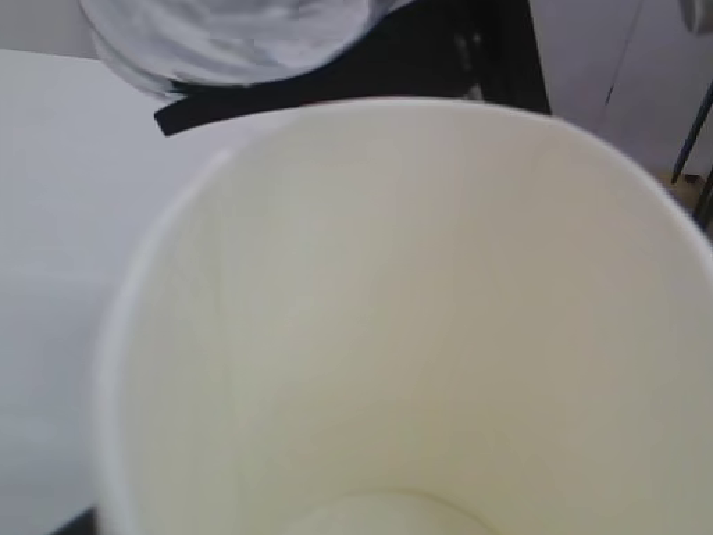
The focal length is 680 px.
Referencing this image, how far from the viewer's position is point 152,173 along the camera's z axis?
371mm

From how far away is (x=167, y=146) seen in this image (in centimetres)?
39.6

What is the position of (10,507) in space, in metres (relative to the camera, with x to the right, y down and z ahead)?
(-0.102, 0.071, 0.209)

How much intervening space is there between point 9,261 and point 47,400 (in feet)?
0.276

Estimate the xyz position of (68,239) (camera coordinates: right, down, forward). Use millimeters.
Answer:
(-129, -13, 316)

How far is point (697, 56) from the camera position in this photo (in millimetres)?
1627

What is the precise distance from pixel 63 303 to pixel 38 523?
0.100 m

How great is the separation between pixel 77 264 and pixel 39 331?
0.140ft

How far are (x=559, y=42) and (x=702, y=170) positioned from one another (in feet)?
1.724

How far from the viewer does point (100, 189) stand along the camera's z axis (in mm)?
352

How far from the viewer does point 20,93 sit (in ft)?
1.391

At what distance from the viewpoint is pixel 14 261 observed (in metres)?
0.299

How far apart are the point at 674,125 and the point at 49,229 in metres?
1.762

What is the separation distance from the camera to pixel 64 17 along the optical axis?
1.069 meters

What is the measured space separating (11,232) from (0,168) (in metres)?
0.059

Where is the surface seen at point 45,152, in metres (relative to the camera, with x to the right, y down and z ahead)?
(-0.165, -0.061, 0.373)

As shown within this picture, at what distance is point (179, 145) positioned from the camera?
0.399m

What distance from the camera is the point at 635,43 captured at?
161.8 cm
